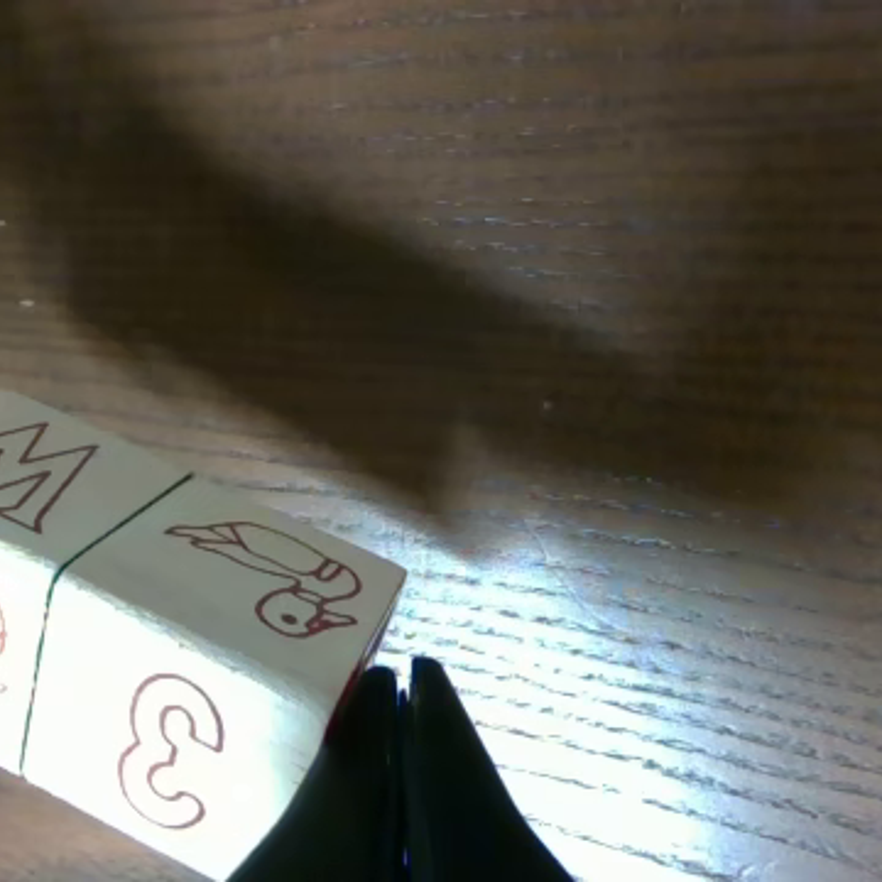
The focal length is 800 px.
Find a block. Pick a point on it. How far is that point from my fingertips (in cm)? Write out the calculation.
Where the fingertips would meet: at (378, 729), depth ≈ 9.5 cm
Block: at (221, 611), depth ≈ 8.2 cm
Ahead = object depth - fingertip depth = 8.2 - 9.5 = -1.3 cm
Right of the fingertips ≈ -1.6 cm
Down from the fingertips ≈ -1.7 cm
Total distance = sqrt(ahead^2 + right^2 + down^2) = sqrt((-1.3)^2 + (-1.6)^2 + (-1.7)^2) = 2.7 cm
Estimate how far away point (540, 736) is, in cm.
13.3
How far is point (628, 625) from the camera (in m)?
0.125
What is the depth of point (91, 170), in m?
0.151
